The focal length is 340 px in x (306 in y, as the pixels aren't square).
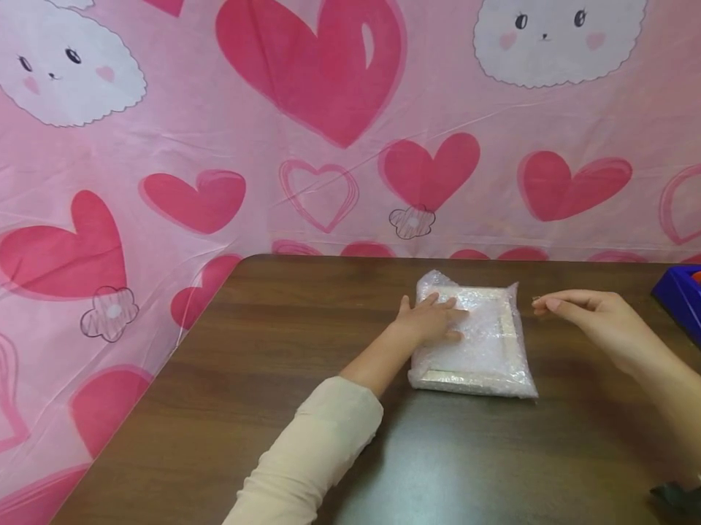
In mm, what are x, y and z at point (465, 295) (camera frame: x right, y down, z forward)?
(190, 61, 544)

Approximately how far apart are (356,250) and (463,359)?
32.9cm

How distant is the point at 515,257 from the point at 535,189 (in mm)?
163

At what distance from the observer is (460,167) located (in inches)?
20.47

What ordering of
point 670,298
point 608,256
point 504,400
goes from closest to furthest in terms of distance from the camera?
point 504,400 < point 670,298 < point 608,256

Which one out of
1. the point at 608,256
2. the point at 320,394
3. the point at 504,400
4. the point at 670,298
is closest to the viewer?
the point at 320,394

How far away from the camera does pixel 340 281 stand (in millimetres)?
655

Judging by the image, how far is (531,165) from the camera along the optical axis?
0.49 meters

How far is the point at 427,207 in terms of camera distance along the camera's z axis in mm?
580

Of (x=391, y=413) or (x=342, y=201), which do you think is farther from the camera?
(x=342, y=201)

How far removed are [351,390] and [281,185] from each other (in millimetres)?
439

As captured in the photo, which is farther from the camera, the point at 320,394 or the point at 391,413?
the point at 391,413

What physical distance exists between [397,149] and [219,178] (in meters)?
0.29

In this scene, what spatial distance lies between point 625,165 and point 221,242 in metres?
0.69

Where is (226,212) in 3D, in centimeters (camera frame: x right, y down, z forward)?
(-22.1, -10.1, 63.2)

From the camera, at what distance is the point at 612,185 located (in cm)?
47.4

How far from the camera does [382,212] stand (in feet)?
2.00

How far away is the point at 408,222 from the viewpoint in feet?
2.02

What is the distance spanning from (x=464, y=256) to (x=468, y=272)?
39mm

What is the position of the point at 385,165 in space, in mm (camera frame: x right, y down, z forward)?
(57, -173, 538)

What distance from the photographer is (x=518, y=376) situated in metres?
0.41

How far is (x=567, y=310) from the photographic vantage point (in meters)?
0.34
